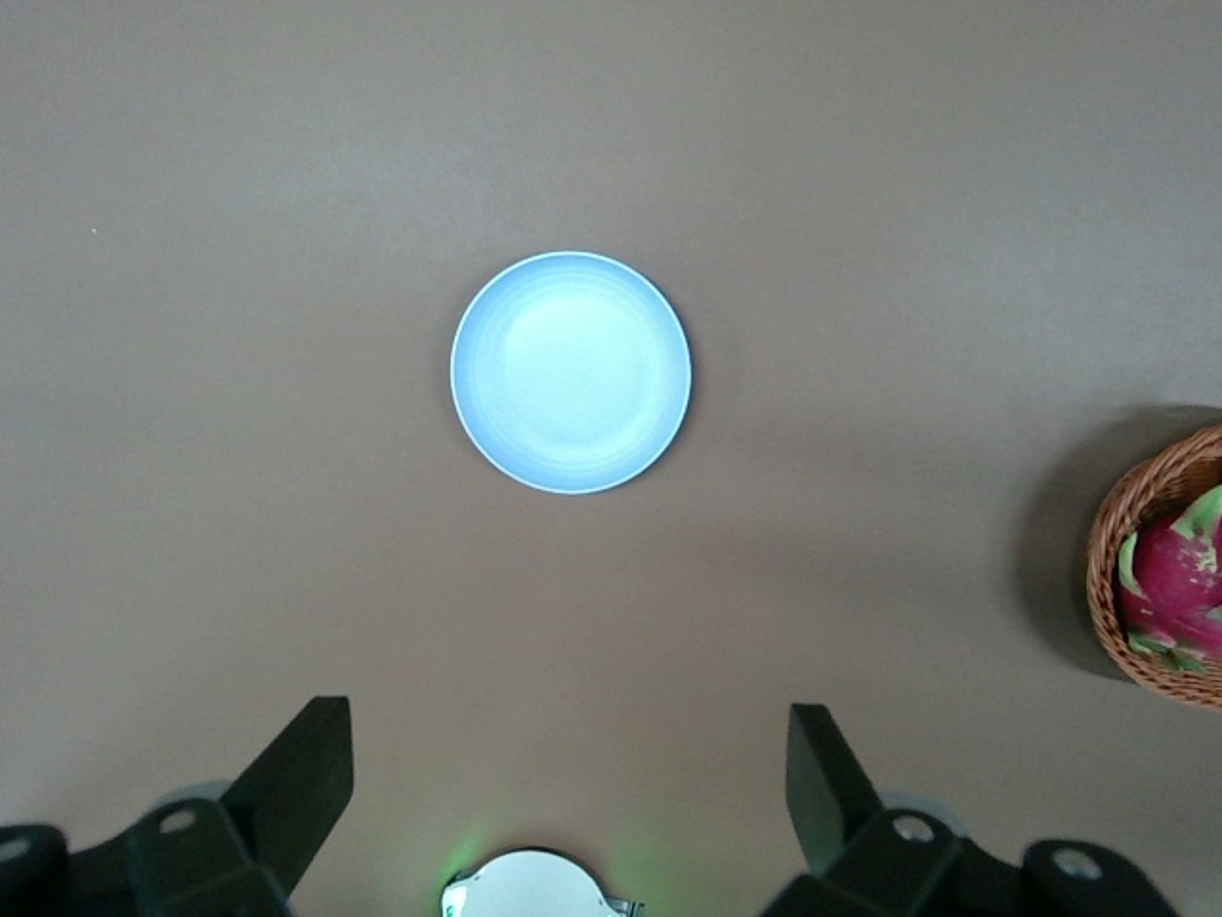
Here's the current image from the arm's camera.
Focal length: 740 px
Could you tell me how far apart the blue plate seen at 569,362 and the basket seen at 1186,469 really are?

Approximately 0.504 meters.

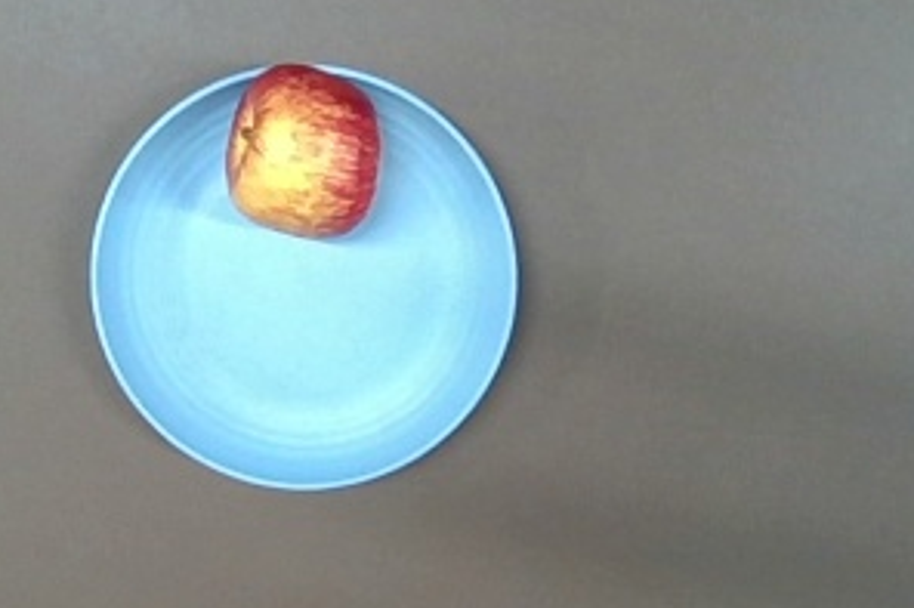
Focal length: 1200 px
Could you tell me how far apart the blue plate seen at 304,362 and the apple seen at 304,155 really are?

Approximately 0.119 meters.

